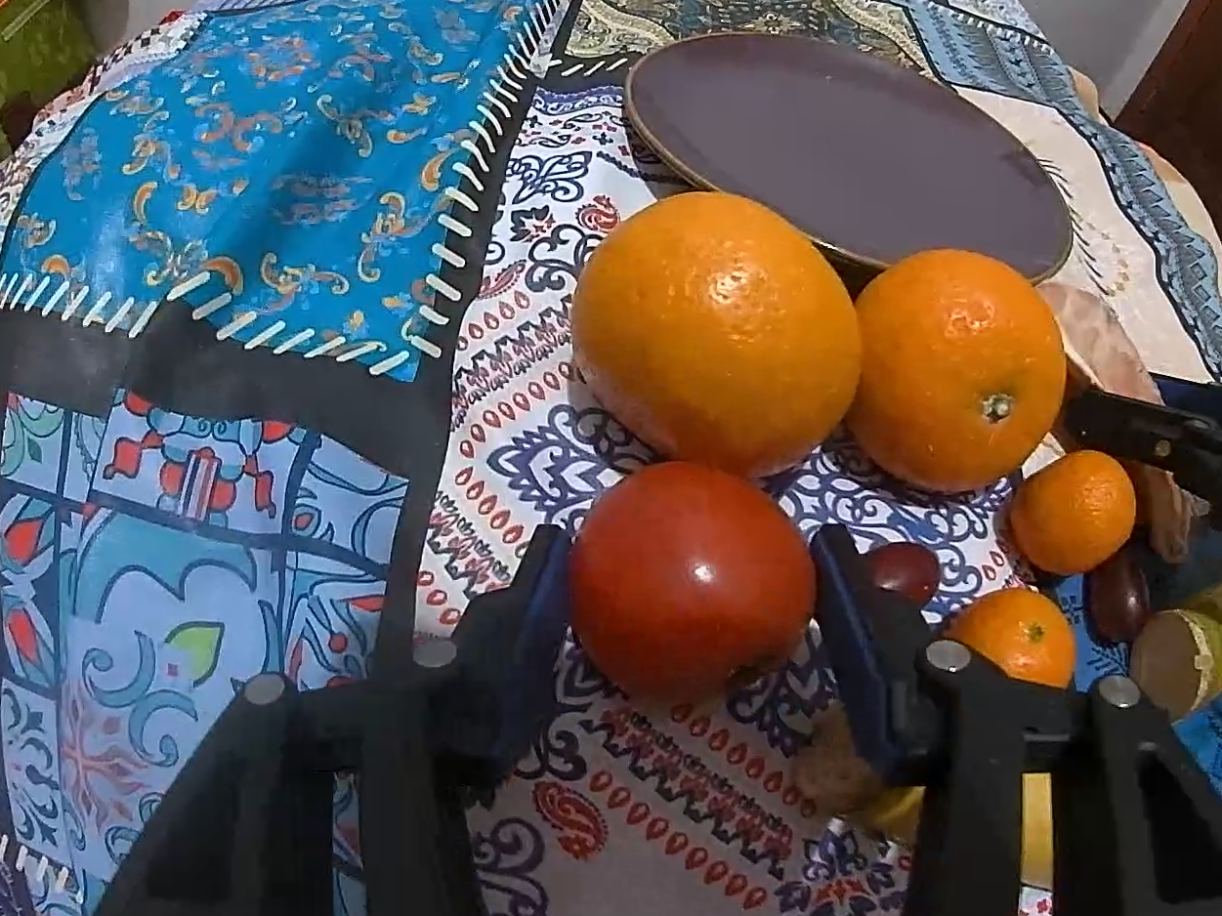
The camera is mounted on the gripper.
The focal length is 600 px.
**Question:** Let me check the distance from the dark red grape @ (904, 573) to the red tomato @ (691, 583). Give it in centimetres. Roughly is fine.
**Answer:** 6

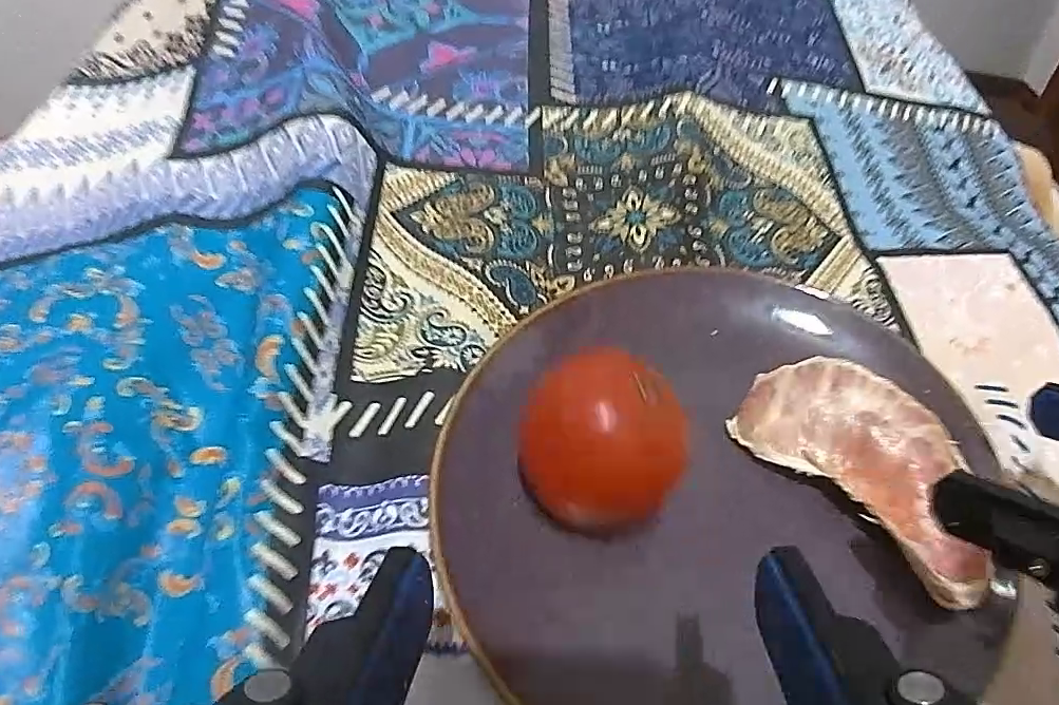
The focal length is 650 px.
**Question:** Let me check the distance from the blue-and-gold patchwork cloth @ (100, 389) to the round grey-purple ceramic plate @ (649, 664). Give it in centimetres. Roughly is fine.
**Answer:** 19

